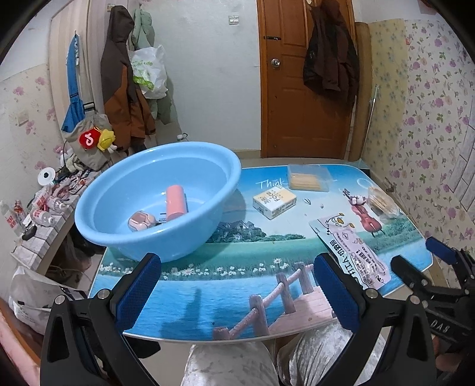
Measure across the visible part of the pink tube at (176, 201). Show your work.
Real size ≈ 3.3 cm
Endpoints: (166, 204), (185, 200)
Apparent size = sqrt((185 - 166)^2 + (204 - 200)^2) = 19 px
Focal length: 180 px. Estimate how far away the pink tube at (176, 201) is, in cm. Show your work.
Depth = focal length * real size / apparent size = 180 * 3.3 / 19 = 31.3 cm
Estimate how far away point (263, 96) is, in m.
1.33
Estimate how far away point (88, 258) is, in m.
0.74
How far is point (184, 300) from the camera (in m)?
0.19
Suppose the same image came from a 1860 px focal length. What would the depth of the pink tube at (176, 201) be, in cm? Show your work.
Depth = focal length * real size / apparent size = 1860 * 3.3 / 19 = 323.1 cm
